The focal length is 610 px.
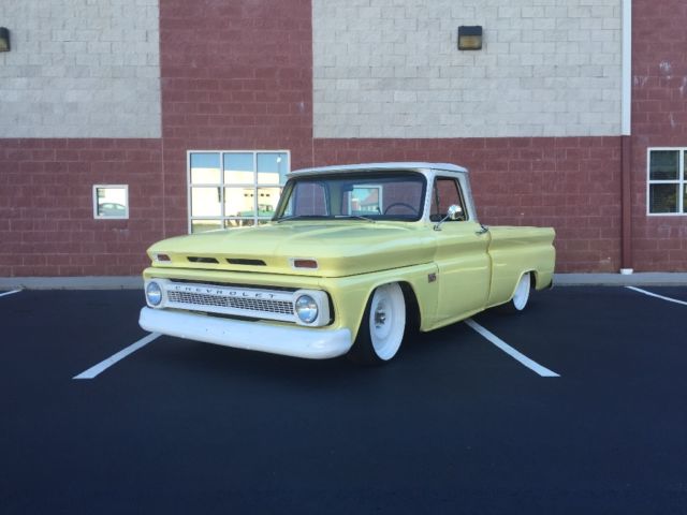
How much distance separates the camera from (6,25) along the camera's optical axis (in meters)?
11.0

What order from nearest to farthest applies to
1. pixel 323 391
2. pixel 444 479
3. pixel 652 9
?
pixel 444 479
pixel 323 391
pixel 652 9

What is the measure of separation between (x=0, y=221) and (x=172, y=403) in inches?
354

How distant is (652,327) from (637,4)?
7.37 metres

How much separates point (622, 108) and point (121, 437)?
10.7m

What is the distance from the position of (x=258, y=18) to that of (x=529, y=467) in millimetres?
9973

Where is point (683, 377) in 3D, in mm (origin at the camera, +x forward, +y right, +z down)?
(4641, 2600, 916)

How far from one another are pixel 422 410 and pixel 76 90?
979 cm

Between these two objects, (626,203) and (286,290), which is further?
(626,203)

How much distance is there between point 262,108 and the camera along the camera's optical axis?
11117 millimetres

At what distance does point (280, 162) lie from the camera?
11.3 m

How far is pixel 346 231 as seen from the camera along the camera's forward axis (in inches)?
195

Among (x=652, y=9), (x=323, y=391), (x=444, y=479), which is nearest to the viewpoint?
(x=444, y=479)

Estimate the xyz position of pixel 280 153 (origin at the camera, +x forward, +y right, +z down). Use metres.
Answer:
(11.23, -1.16, -1.92)

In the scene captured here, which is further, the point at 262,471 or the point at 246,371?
the point at 246,371

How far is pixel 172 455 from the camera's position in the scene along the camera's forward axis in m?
3.17

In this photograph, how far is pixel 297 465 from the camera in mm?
3064

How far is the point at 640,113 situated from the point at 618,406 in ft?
29.5

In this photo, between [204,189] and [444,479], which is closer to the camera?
[444,479]

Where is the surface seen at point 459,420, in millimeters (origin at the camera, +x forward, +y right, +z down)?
(3689, 709, 990)

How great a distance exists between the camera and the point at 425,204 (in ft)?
17.9

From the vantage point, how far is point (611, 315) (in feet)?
24.1

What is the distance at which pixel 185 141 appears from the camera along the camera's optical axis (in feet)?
36.5
